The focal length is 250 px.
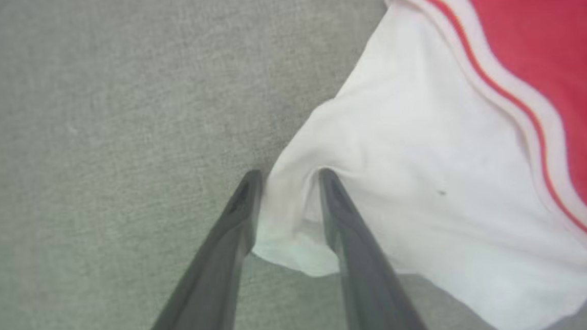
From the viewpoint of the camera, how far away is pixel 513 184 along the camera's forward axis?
4.15 inches

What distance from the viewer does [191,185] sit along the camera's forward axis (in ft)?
0.381

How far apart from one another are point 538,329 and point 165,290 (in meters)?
0.174

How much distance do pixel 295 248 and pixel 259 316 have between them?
0.035 metres

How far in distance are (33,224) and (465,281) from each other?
0.690ft

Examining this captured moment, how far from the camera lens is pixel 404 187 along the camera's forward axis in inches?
4.27

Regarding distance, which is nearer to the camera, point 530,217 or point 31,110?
point 530,217

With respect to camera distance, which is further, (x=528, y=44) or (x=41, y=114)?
(x=41, y=114)

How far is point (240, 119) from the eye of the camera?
115 mm

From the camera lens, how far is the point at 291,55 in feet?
0.376

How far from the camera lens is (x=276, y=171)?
0.113m

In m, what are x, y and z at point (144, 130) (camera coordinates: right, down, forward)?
(-0.071, -0.016, 0.119)

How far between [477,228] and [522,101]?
6.0cm

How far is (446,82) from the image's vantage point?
0.361ft

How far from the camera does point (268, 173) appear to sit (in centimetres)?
11.3

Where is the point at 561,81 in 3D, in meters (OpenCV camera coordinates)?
(0.119, -0.037, 0.102)

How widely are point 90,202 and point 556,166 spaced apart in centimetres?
21.2

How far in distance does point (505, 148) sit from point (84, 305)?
0.210 meters

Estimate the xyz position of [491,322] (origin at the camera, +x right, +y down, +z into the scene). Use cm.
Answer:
(9.0, 7.2, 10.9)

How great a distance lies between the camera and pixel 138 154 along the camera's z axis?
11.8 centimetres
